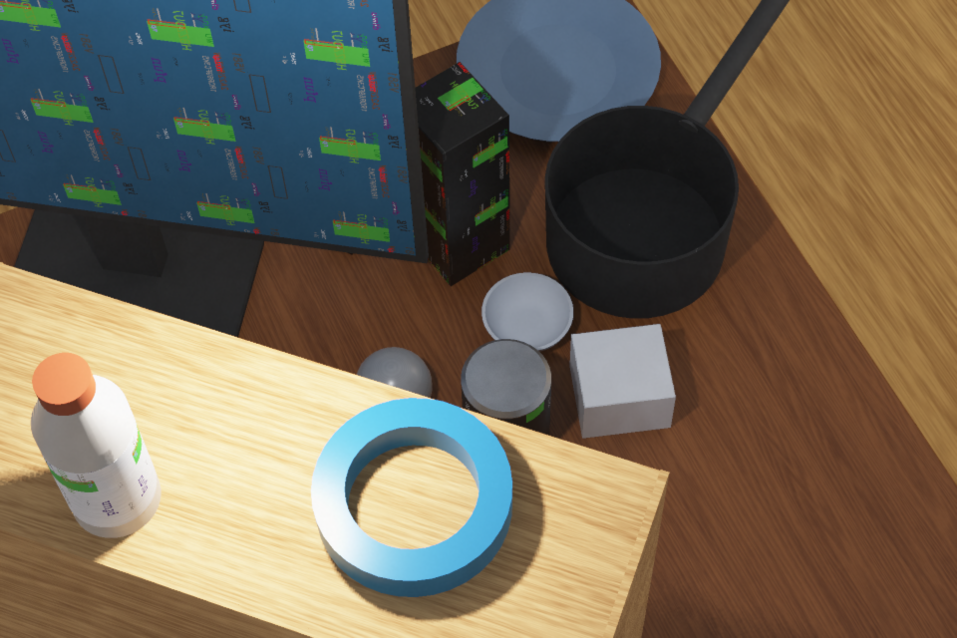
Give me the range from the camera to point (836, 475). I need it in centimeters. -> Maybe 152 cm.
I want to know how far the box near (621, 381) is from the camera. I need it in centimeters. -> Approximately 150 cm.
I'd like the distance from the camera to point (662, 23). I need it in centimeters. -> Roughly 269 cm.
